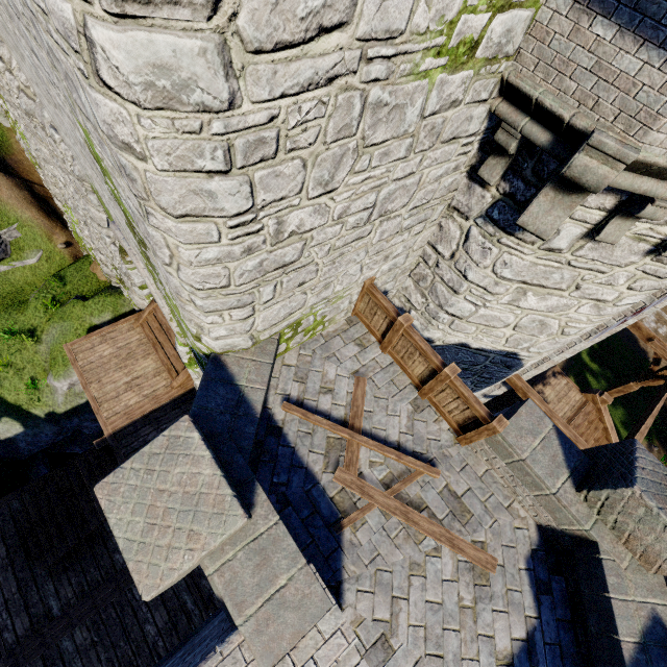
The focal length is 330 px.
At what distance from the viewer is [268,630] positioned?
379 cm

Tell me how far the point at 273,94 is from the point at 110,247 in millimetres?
9675

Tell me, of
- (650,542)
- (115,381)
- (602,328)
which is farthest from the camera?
(115,381)

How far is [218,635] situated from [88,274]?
468 inches

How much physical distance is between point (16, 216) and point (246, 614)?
44.8ft

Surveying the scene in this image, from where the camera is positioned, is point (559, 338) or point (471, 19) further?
point (559, 338)

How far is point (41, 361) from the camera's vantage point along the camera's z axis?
36.3 ft

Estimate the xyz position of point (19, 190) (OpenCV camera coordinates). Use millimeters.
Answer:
(-10114, -4612, 10734)

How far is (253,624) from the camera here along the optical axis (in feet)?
12.5

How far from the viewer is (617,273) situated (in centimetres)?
554

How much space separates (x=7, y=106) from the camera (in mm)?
9844

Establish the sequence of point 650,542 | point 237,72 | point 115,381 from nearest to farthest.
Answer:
point 237,72 < point 650,542 < point 115,381

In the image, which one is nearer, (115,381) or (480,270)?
(480,270)

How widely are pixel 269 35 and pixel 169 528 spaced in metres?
4.38

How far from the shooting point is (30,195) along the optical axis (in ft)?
36.1

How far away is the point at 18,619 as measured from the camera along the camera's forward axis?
841 centimetres

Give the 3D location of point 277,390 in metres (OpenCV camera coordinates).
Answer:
(-1.04, 1.06, 6.23)

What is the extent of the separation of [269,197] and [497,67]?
3070 millimetres

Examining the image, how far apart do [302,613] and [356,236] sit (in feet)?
15.8

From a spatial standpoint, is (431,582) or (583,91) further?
(431,582)

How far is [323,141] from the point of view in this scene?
3014 mm

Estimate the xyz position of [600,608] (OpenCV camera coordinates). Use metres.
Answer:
(3.74, 3.84, 4.66)

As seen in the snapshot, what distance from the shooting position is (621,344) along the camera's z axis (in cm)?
2133
